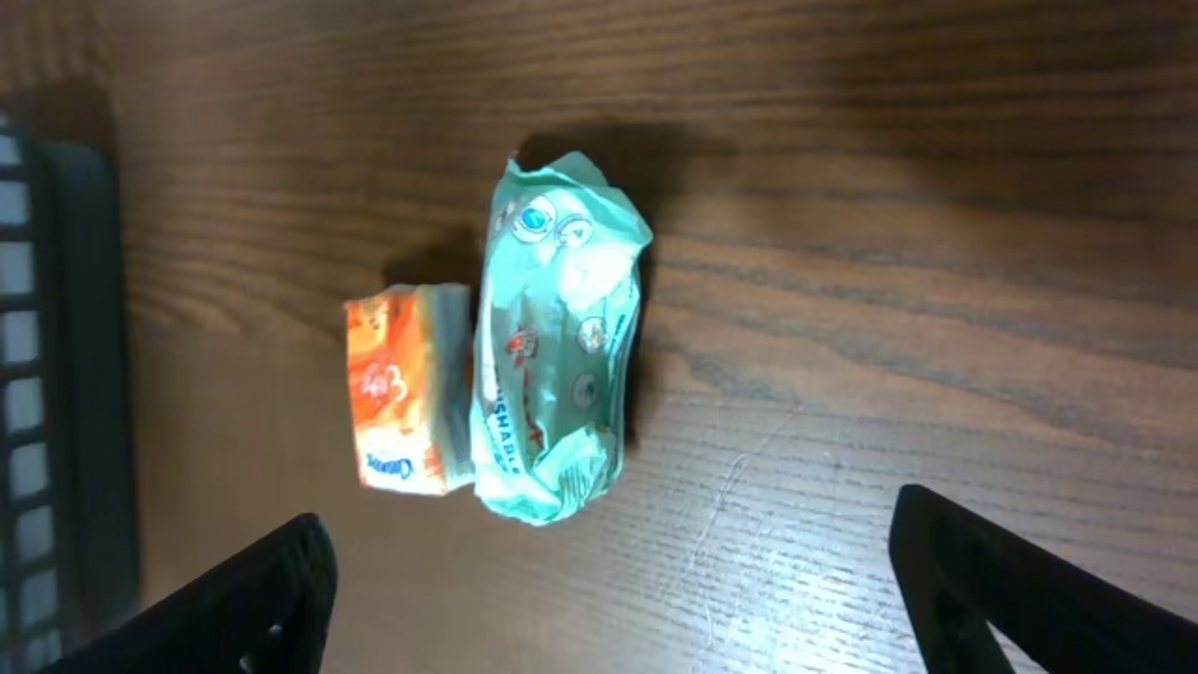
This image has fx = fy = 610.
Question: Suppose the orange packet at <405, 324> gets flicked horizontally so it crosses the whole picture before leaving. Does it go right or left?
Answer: right

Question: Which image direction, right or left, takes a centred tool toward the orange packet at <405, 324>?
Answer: left

